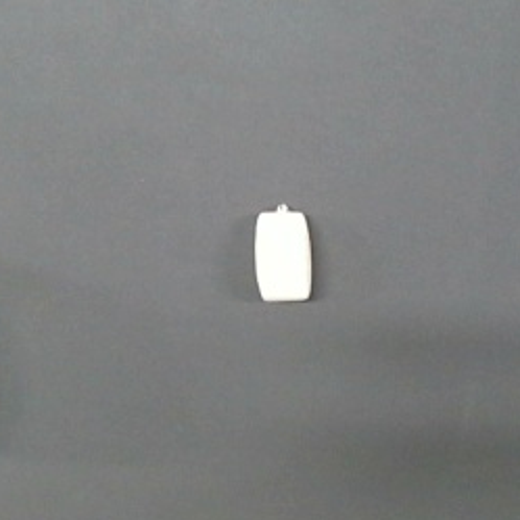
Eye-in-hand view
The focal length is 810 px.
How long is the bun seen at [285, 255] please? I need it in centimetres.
about 6.9 centimetres
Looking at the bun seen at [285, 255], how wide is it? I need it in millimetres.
about 41 millimetres
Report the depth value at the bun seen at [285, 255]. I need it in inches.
about 22.2 inches
